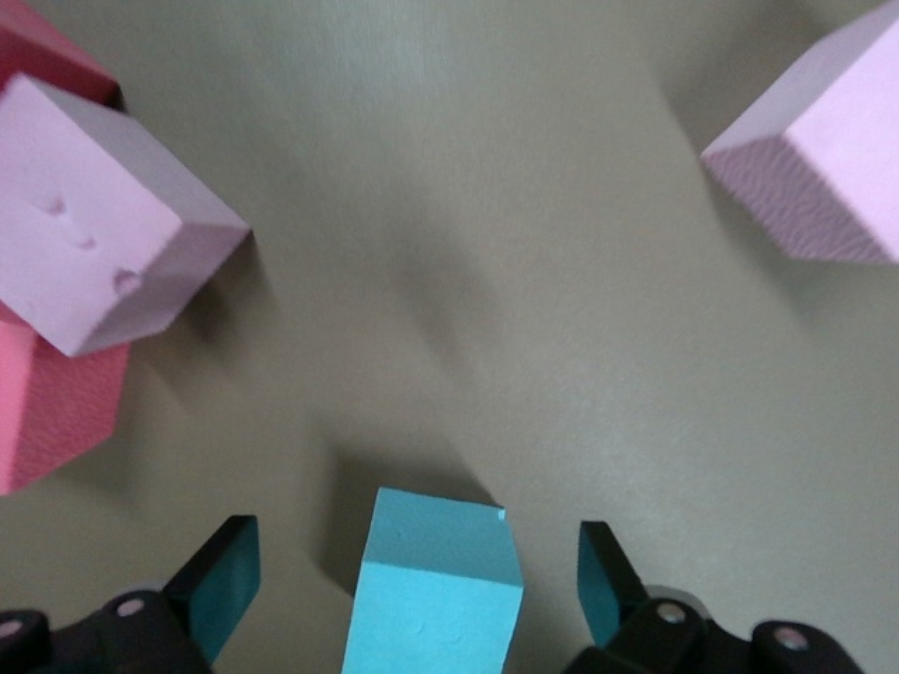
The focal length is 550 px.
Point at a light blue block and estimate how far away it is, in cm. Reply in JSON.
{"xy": [438, 597], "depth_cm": 19.4}
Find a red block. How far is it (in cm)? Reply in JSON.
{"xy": [42, 407], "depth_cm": 18.8}
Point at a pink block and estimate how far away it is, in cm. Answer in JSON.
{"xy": [106, 211], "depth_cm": 16.7}
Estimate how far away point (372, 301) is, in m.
0.23
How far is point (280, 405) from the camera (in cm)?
24.0
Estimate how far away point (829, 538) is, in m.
0.26
